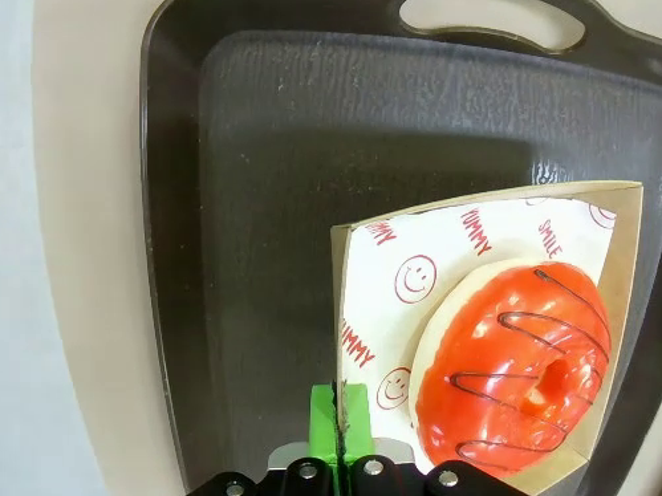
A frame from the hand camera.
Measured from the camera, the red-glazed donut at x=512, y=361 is 14 centimetres away.
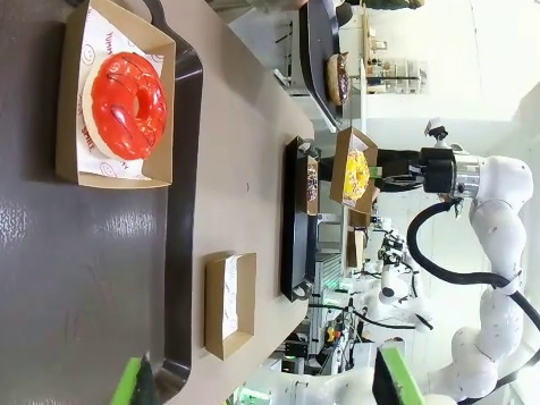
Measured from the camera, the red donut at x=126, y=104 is 31 centimetres away.
